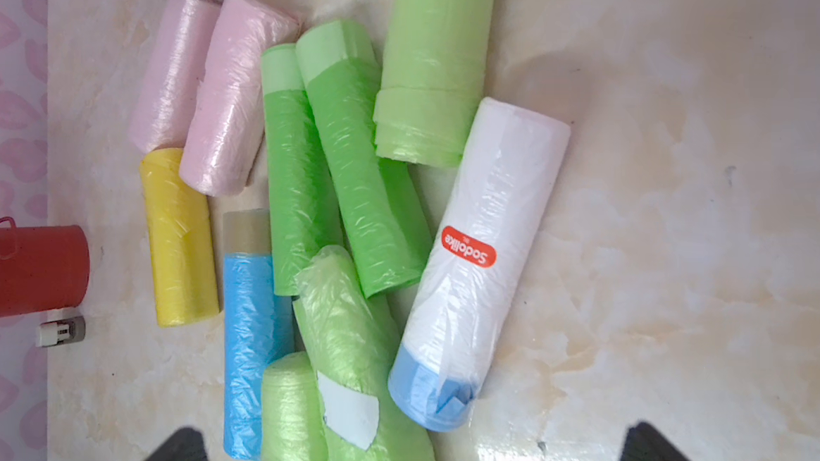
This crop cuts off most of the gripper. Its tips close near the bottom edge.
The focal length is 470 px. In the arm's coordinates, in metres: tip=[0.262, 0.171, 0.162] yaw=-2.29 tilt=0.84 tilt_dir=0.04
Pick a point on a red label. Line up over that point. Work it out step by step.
Red label: at (460, 242)
Where the gripper would land: (609, 336)
Gap right in the picture ≈ -0.051 m
Gap up in the picture ≈ 0.039 m
Picture right, in the arm's axes = (cos(yaw), sin(yaw)) = (cos(-2.29), sin(-2.29)) = (-0.659, -0.752)
Picture up, in the arm's axes = (-sin(yaw), cos(yaw)) = (0.752, -0.659)
Move = gap right × picture right + gap up × picture up = -0.051 × (-0.659, -0.752) + 0.039 × (0.752, -0.659) = (0.063, 0.013) m
Target = tip + move = (0.262, 0.171) + (0.063, 0.013) = (0.325, 0.184) m
Length of the move = √(0.063² + 0.013²) = 0.064 m
Lined up to begin with (within 0.02 m)? 0.064 ≥ 0.02, so no
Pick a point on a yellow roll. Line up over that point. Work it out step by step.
Yellow roll: at (178, 207)
Where the gripper would land: (609, 336)
Gap right in the picture ≈ -0.305 m
Gap up in the picture ≈ 0.061 m
Picture right, in the arm's axes = (cos(yaw), sin(yaw)) = (cos(-2.29), sin(-2.29)) = (-0.659, -0.752)
Picture up, in the arm's axes = (-sin(yaw), cos(yaw)) = (0.752, -0.659)
Move = gap right × picture right + gap up × picture up = -0.305 × (-0.659, -0.752) + 0.061 × (0.752, -0.659) = (0.247, 0.189) m
Target = tip + move = (0.262, 0.171) + (0.247, 0.189) = (0.509, 0.360) m
Length of the move = √(0.247² + 0.189²) = 0.311 m
Lined up to begin with (within 0.02 m)? 0.311 ≥ 0.02, so no
